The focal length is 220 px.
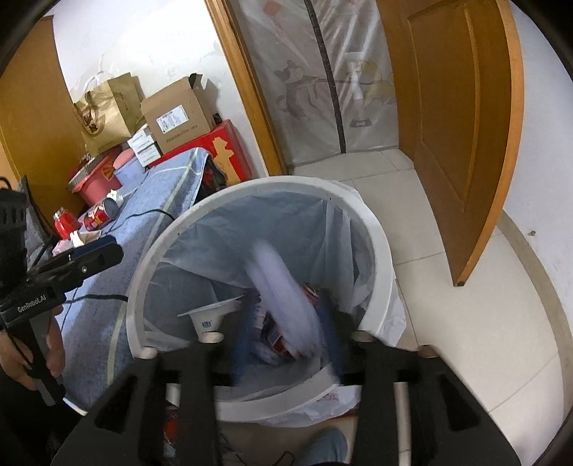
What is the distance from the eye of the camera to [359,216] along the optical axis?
7.05 inches

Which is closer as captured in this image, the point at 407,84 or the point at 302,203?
the point at 302,203

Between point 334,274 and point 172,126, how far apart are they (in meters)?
0.876

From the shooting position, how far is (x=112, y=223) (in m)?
0.356

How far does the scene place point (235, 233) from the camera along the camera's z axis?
28.2 centimetres

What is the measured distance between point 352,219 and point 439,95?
2.401ft

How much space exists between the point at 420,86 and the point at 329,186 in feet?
2.946

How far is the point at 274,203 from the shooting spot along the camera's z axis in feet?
0.853

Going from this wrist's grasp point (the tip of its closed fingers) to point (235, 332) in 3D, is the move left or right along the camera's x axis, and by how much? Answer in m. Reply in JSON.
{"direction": "left", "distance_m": 0.021}

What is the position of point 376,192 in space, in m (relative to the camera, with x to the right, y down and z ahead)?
(0.455, -0.242, 1.013)

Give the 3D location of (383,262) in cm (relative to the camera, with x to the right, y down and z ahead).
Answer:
(6.7, 1.5, 14.1)

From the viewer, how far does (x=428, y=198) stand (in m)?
0.861

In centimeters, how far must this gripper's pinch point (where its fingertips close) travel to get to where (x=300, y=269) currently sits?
15.6

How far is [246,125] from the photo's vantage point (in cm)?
92.5

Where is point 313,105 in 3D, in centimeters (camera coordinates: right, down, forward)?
(16.3, -78.6, 109.8)

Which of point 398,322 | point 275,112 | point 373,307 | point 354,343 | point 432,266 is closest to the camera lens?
point 354,343

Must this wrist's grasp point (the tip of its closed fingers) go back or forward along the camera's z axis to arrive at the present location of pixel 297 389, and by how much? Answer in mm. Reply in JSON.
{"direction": "back", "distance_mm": 30}

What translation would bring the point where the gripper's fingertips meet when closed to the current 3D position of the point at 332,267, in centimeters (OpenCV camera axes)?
(5.2, -0.7, 11.3)

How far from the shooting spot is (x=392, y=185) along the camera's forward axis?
39.89 inches

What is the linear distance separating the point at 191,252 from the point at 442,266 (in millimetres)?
778

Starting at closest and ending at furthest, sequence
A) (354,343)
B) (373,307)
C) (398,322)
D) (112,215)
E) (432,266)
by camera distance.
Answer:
1. (354,343)
2. (373,307)
3. (398,322)
4. (112,215)
5. (432,266)

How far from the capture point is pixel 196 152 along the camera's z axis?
48.6 cm

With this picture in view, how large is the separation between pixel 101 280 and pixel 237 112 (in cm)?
91.8

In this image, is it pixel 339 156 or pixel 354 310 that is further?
pixel 339 156

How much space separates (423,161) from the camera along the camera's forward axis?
2.814ft

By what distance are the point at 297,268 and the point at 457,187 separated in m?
0.625

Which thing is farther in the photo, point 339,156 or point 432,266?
point 339,156
